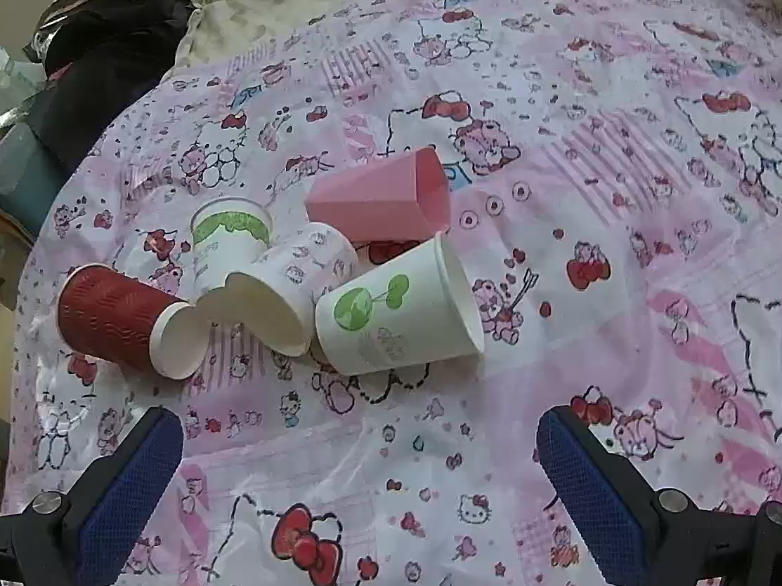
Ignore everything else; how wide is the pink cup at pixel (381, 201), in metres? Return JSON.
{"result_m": 0.058}
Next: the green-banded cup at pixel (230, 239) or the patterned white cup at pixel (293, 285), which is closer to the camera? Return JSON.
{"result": "patterned white cup"}
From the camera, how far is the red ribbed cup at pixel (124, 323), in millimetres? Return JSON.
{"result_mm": 291}
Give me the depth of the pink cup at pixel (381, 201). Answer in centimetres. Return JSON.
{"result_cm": 27.9}
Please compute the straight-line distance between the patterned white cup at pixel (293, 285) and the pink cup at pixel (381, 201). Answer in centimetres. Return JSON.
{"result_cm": 8.2}
